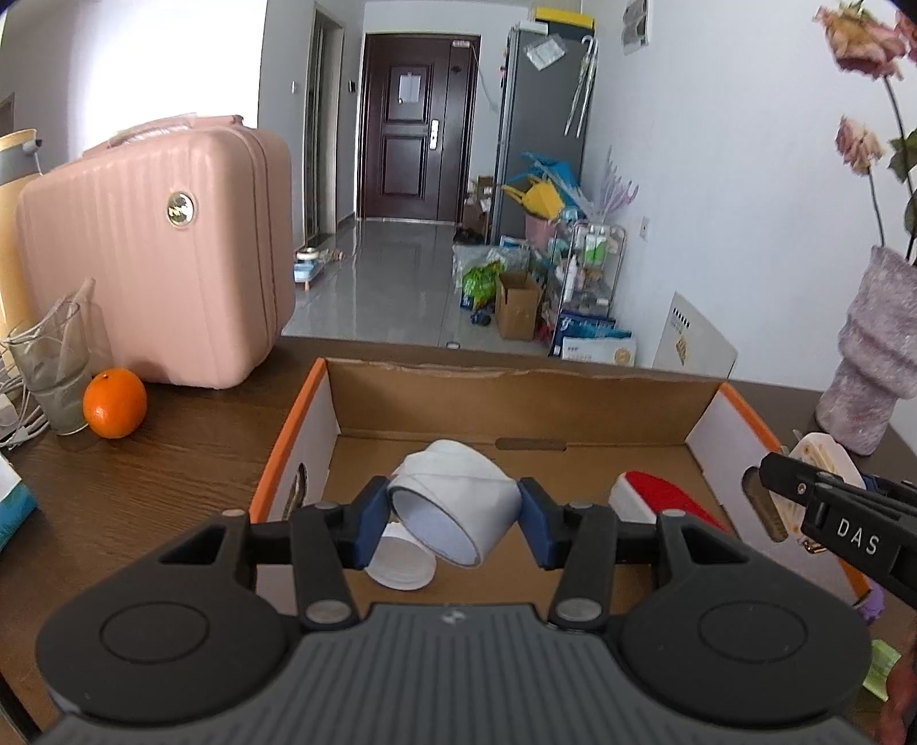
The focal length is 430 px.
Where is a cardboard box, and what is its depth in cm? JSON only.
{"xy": [517, 321], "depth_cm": 215.2}
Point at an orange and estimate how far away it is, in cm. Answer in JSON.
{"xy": [116, 394], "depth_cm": 27.7}
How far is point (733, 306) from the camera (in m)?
0.978
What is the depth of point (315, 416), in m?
0.270
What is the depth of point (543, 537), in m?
0.105
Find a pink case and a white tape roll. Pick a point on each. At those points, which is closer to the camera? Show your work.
Pink case: pixel (176, 213), depth ≈ 25.9 cm
White tape roll: pixel (457, 502), depth ≈ 12.8 cm
Compare the depths: 12.8 < 25.9
Closer to the camera: white tape roll
